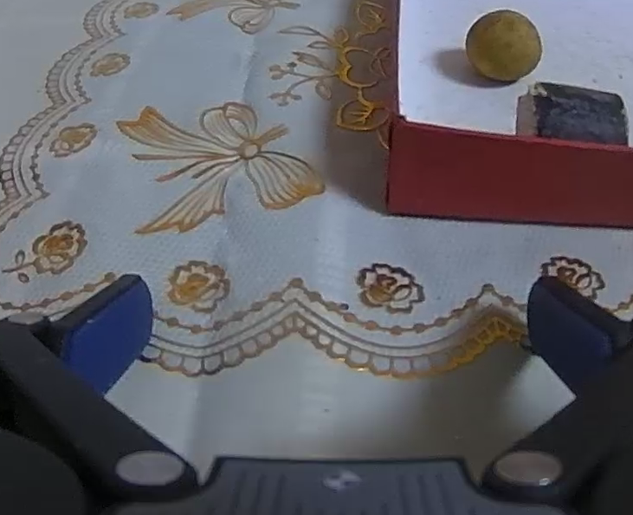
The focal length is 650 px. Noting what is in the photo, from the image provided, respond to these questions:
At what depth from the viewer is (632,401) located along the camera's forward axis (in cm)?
7.5

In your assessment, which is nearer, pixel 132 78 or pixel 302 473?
pixel 302 473

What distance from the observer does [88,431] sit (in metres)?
0.072

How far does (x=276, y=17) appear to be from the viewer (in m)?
0.273

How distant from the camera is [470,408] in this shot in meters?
0.146

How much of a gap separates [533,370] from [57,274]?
0.422 feet

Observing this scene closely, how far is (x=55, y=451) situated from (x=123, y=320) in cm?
5.4

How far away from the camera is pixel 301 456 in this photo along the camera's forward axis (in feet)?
0.450

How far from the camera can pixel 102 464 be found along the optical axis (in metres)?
0.067

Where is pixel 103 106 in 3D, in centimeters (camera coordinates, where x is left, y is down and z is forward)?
(8.0, -5.4, 22.7)

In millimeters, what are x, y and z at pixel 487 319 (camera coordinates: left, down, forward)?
(-44, 17, 164)

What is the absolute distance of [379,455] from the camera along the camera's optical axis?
0.454ft

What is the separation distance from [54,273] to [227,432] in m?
0.070

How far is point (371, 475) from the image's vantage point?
0.066 meters

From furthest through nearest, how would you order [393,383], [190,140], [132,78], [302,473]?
[132,78], [190,140], [393,383], [302,473]

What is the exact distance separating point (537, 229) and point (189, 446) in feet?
0.378

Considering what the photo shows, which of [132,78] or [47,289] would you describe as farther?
[132,78]

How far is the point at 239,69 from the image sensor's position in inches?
9.55

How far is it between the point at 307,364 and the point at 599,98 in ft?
0.362

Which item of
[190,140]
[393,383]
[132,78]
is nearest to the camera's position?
[393,383]

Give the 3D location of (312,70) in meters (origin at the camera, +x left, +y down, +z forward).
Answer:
(0.002, -0.071, 0.240)

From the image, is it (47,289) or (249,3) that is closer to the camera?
(47,289)

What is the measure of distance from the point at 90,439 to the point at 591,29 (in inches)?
10.93
